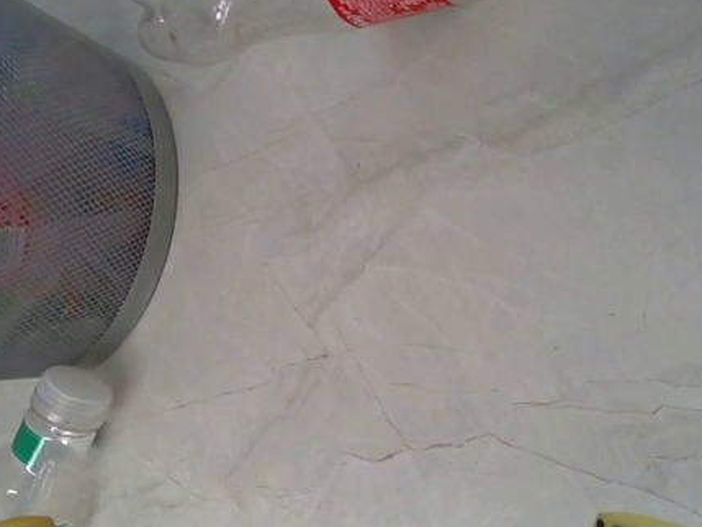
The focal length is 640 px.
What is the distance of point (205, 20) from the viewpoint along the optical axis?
0.362m

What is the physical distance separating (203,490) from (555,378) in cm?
18.8

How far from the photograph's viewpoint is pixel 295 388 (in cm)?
30.2

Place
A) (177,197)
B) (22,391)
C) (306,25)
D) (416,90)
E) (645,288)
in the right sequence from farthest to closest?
(22,391)
(177,197)
(306,25)
(416,90)
(645,288)

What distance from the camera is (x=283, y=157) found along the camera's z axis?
32.4 cm

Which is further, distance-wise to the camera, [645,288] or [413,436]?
[413,436]

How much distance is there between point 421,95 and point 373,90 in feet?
0.082

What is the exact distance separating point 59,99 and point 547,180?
0.757 feet

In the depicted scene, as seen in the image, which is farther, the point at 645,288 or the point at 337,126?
the point at 337,126

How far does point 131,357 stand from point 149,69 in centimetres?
17.2

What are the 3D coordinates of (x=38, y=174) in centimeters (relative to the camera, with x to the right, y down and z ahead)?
(-15.1, -4.3, 30.4)

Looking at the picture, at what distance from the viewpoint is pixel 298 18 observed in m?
0.330

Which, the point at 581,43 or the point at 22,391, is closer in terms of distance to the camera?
the point at 581,43

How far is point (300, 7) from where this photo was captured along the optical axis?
1.083ft

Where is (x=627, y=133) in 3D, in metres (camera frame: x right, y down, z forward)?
(0.100, -0.047, 0.241)

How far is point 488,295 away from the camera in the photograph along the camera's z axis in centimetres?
26.0

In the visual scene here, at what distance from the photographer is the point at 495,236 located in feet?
0.858

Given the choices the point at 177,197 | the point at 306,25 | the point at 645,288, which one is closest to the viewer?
the point at 645,288

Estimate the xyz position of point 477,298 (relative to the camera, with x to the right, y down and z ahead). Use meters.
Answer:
(0.050, 0.014, 0.262)

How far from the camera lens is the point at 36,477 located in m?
0.325

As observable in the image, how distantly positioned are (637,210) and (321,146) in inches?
5.67

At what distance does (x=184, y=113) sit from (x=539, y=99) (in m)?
0.200

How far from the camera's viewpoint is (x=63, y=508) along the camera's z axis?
343mm
